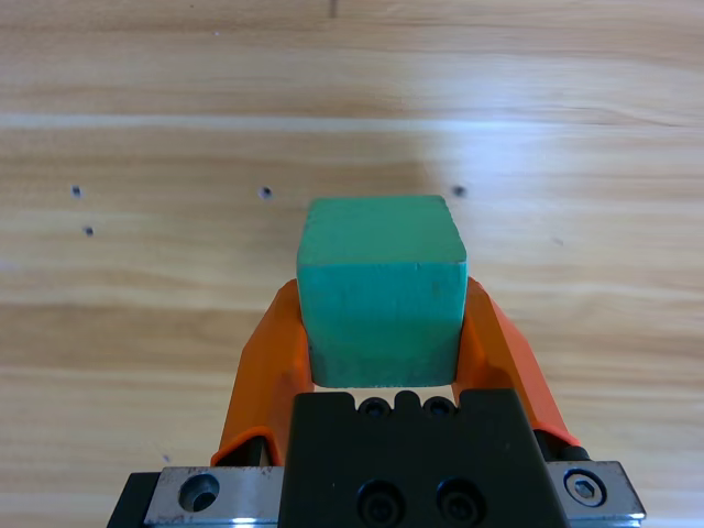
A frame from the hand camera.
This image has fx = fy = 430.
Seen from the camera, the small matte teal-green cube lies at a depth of 105 mm.
